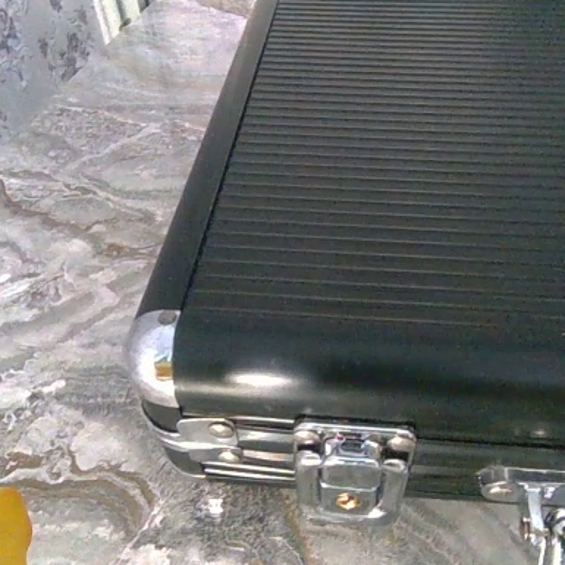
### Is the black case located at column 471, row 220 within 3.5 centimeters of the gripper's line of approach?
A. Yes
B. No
B

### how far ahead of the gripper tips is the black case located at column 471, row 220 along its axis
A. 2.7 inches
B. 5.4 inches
A

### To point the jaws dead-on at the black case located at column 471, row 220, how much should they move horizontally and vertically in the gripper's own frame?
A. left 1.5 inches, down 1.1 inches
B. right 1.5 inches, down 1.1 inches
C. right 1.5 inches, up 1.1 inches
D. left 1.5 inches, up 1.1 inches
C

